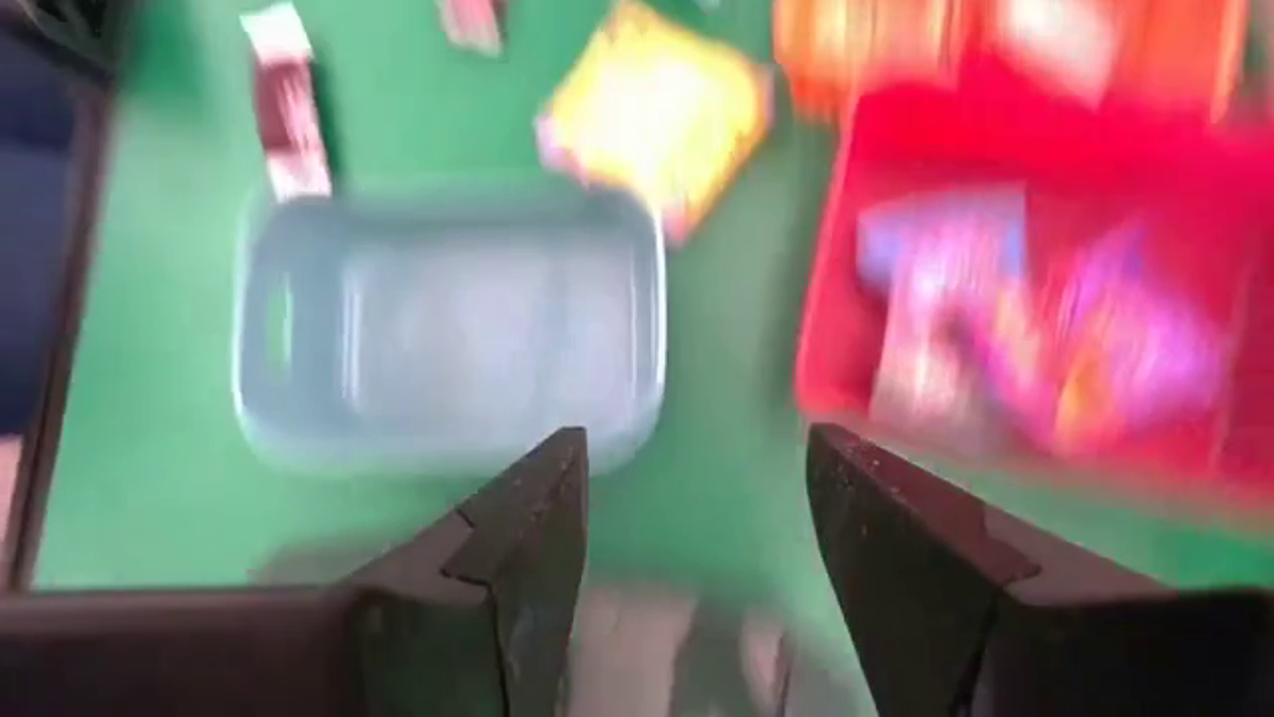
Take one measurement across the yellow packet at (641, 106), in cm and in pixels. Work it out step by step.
Real size ≈ 8.9 cm
Opposite edges: (576, 67), (739, 166)
Apparent size = √((739 - 576)² + (166 - 67)²) = 191 px
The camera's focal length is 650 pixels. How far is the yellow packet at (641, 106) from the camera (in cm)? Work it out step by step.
Depth = focal length × real size / apparent size = 650 × 8.9 / 191 = 30.3 cm
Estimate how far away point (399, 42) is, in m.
0.31
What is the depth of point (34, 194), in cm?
31.4
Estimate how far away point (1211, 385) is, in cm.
24.8
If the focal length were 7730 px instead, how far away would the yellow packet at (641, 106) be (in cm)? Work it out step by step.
Depth = focal length × real size / apparent size = 7730 × 8.9 / 191 = 360.2 cm
